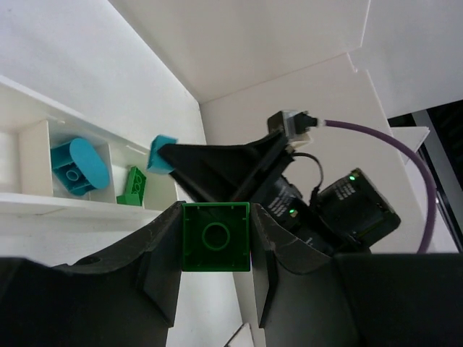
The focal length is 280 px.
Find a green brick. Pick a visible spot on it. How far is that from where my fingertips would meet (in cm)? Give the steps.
Where the fingertips would meet: pixel (221, 208), depth ≈ 14.9 cm
Green brick: pixel (215, 228), depth ≈ 12.9 cm
Forward = object depth - fingertip depth = 12.9 - 14.9 = -2.0 cm
Right of the fingertips ≈ -0.2 cm
Down from the fingertips ≈ 0.7 cm
Distance = sqrt(forward^2 + right^2 + down^2) = sqrt((-2.0)^2 + (-0.2)^2 + 0.7^2) = 2.1 cm
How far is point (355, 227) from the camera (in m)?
0.28
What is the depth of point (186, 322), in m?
0.49
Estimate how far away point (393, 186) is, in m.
0.80
